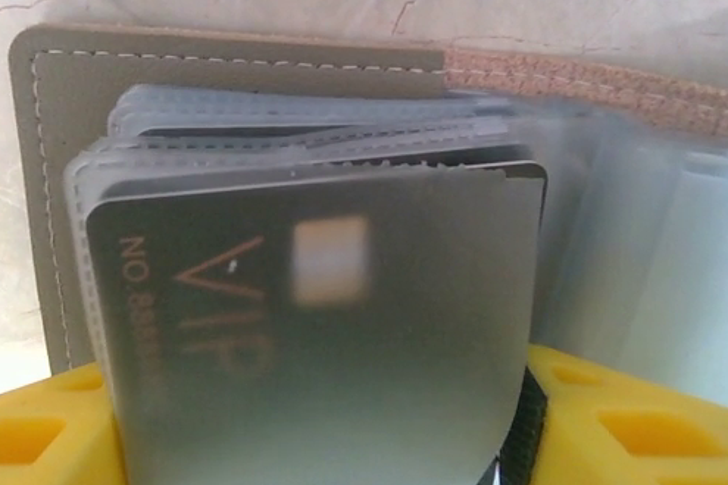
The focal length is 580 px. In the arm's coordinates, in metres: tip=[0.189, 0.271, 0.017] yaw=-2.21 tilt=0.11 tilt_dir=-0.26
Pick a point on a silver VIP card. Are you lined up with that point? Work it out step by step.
Silver VIP card: pixel (325, 381)
Spot straight below the gripper: (327, 380)
Gap right in the picture ≈ 0.000 m
Gap up in the picture ≈ 0.018 m
Picture right, in the arm's axes = (cos(yaw), sin(yaw)) = (cos(-2.21), sin(-2.21)) = (-0.597, -0.803)
Picture up, in the arm's axes = (-sin(yaw), cos(yaw)) = (0.803, -0.597)
Move = gap right · picture right + gap up · picture up = 0.000 · (-0.597, -0.803) + 0.018 · (0.803, -0.597) = (0.014, -0.011) m
Goal = tip + move = (0.189, 0.271) + (0.014, -0.011) = (0.203, 0.260) m
Length of the move = √(0.014² + (-0.011)²) = 0.018 m
Lined up (within 0.02 m)? 0.018 < 0.02, so yes
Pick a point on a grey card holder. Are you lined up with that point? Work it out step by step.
Grey card holder: pixel (46, 190)
Spot straight below the gripper: (327, 380)
Gap right in the picture ≈ -0.042 m
Gap up in the picture ≈ 0.032 m
Picture right, in the arm's axes = (cos(yaw), sin(yaw)) = (cos(-2.21), sin(-2.21)) = (-0.597, -0.803)
Picture up, in the arm's axes = (-sin(yaw), cos(yaw)) = (0.803, -0.597)
Move = gap right · picture right + gap up · picture up = -0.042 · (-0.597, -0.803) + 0.032 · (0.803, -0.597) = (0.051, 0.015) m
Goal = tip + move = (0.189, 0.271) + (0.051, 0.015) = (0.240, 0.286) m
Length of the move = √(0.051² + 0.015²) = 0.053 m
Lined up (within 0.02 m)? 0.053 ≥ 0.02, so no
